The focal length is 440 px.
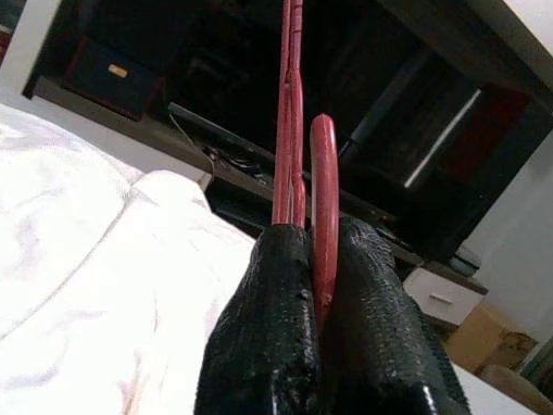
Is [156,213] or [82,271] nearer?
[82,271]

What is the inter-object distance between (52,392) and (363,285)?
204 millimetres

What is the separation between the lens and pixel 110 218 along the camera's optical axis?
1.277 feet

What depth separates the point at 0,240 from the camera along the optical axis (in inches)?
11.76

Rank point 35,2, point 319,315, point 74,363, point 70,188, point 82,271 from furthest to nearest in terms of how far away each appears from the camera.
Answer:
point 35,2 > point 70,188 > point 82,271 > point 74,363 > point 319,315

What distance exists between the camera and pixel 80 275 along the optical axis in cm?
29.8

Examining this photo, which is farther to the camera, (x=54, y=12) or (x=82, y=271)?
(x=54, y=12)

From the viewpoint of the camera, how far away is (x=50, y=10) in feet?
3.435

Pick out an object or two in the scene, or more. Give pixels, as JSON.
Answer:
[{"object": "red wire", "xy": [292, 100]}]

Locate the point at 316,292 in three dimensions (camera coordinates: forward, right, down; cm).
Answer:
(7.3, 0.7, 1.4)

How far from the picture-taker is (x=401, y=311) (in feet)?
0.215

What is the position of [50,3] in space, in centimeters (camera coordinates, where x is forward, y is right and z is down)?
(104.1, -55.6, -50.2)

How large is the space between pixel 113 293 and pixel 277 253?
25.9cm

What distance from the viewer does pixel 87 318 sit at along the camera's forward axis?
10.60 inches

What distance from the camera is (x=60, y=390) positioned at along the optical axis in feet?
0.707

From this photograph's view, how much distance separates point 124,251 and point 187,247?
8.8 cm

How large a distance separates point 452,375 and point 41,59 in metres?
1.306

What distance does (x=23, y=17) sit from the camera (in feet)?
3.394
